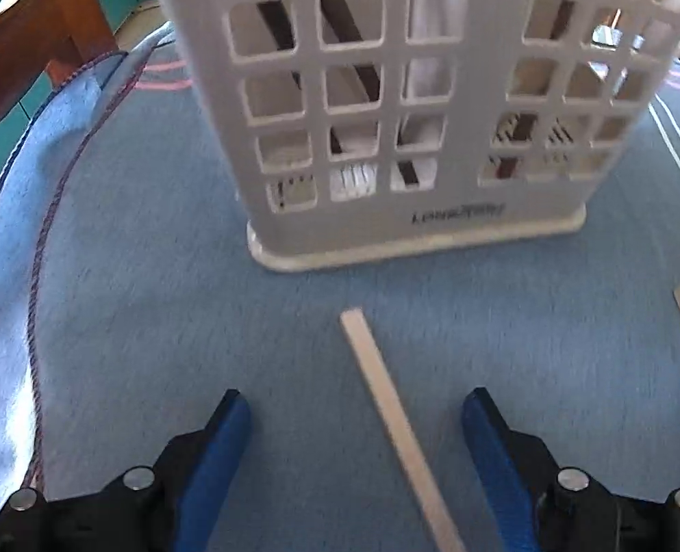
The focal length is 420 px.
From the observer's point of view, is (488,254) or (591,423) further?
(488,254)

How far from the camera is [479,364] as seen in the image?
11.6cm

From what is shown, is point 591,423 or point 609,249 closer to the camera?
point 591,423

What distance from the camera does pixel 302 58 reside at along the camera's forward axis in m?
0.073

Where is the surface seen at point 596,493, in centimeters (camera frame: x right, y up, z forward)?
(5.1, -4.3, 6.4)

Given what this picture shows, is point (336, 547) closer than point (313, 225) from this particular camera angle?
Yes

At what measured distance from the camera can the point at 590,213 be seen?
0.143 meters

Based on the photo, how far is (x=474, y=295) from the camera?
0.127 metres

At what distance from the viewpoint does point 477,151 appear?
104 millimetres

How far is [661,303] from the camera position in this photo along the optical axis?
0.403ft

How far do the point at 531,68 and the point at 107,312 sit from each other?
0.445 feet

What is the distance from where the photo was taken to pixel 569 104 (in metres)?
0.091

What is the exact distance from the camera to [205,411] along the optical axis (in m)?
0.107

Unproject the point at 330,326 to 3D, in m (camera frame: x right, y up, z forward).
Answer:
(-0.003, -0.015, 0.122)

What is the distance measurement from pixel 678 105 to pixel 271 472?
0.266 metres

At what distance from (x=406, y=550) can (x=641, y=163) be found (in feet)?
0.608

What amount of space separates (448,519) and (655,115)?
21.7 cm
